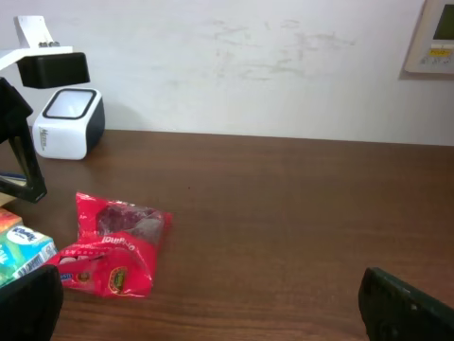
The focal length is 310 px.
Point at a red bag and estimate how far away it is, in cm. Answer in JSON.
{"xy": [105, 264], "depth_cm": 27.1}
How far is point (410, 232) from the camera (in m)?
0.380
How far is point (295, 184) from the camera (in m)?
0.470
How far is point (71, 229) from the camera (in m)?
0.363
